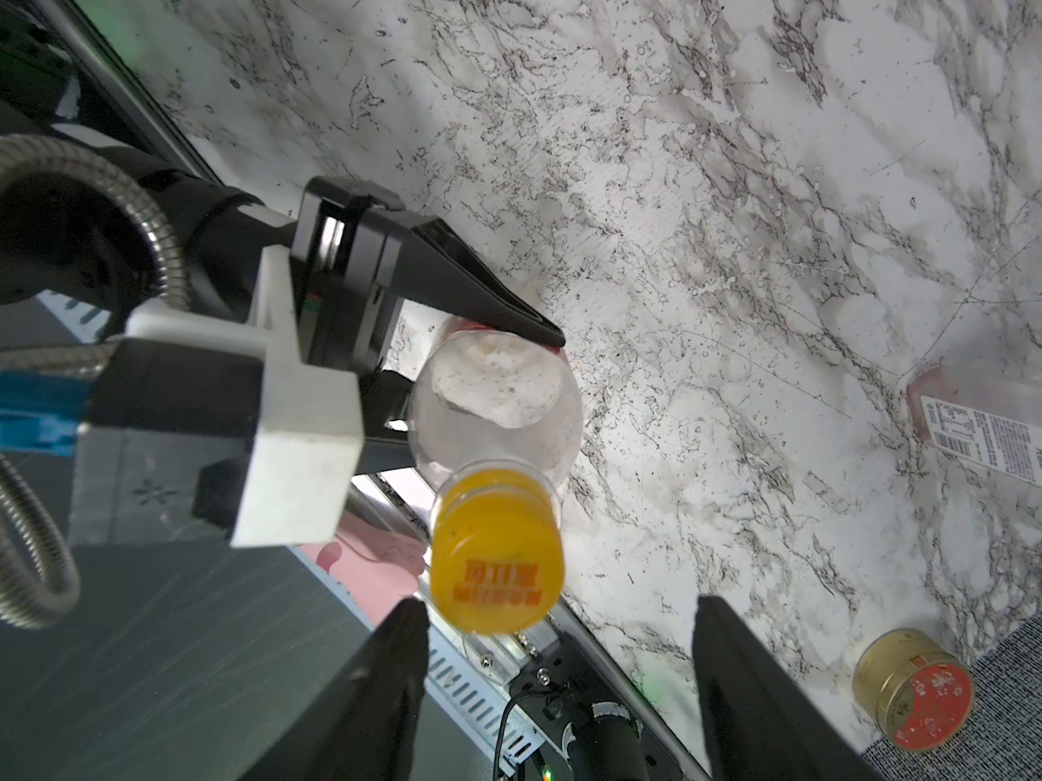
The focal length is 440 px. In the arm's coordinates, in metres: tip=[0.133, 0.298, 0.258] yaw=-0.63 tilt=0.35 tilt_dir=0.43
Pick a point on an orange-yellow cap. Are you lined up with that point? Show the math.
Orange-yellow cap: pixel (497, 554)
Where the gripper would land: (566, 610)
Offset right in the image ≈ -0.015 m
Offset up in the image ≈ 0.012 m
Image right, in the arm's axes = (cos(yaw), sin(yaw)) = (cos(-0.63), sin(-0.63)) = (0.808, -0.589)
Image up, in the arm's axes = (-sin(yaw), cos(yaw)) = (0.589, 0.808)
Move = offset right × image right + offset up × image up = -0.015 × (0.808, -0.589) + 0.012 × (0.589, 0.808) = (-0.005, 0.019) m
Target = tip + move = (0.133, 0.298) + (-0.005, 0.019) = (0.128, 0.317) m
Length of the move = √((-0.005)² + 0.019²) = 0.01965 m
Lined up (within 0.02 m)? 0.01965 < 0.02, so yes
